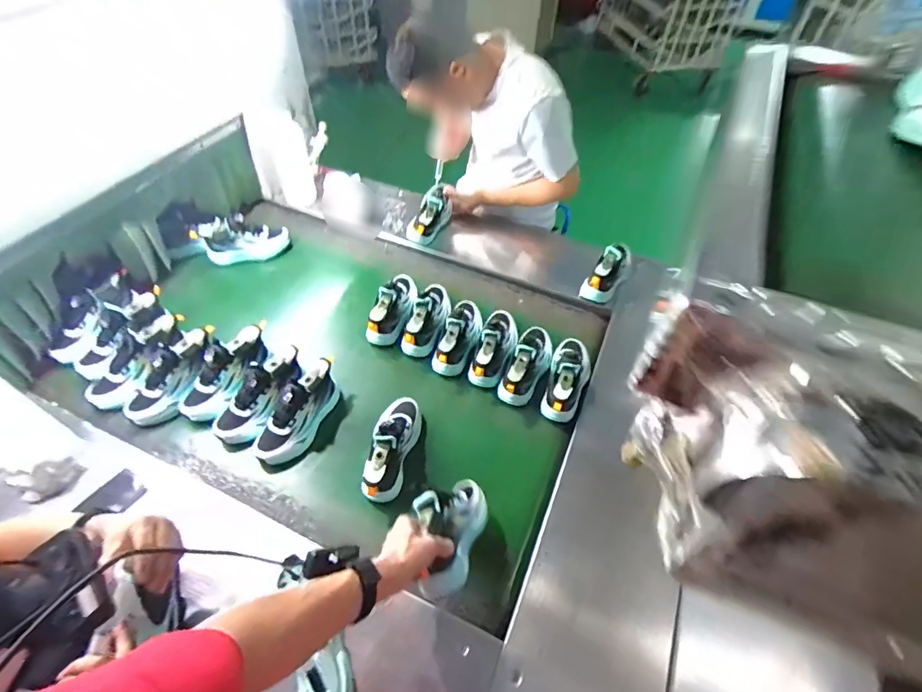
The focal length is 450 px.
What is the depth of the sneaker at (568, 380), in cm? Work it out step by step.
Opposite edges: (578, 339), (557, 423)
Real size across the line of sight ≈ 18.9 cm
Size in the image = √((578 - 557)² + (423 - 339)²) = 87 px
Distance from the camera = focal length · real size / size in the image = 450 · 18.9 / 87 = 97.8 cm
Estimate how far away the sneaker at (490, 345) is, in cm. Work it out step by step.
Opposite edges: (507, 311), (480, 388)
Real size across the line of sight ≈ 18.5 cm
Size in the image = √((507 - 480)² + (388 - 311)²) = 82 px
Distance from the camera = focal length · real size / size in the image = 450 · 18.5 / 82 = 101.5 cm
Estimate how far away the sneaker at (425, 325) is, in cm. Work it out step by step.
Opposite edges: (441, 285), (411, 357)
Real size across the line of sight ≈ 18.5 cm
Size in the image = √((441 - 411)² + (357 - 285)²) = 78 px
Distance from the camera = focal length · real size / size in the image = 450 · 18.5 / 78 = 106.7 cm
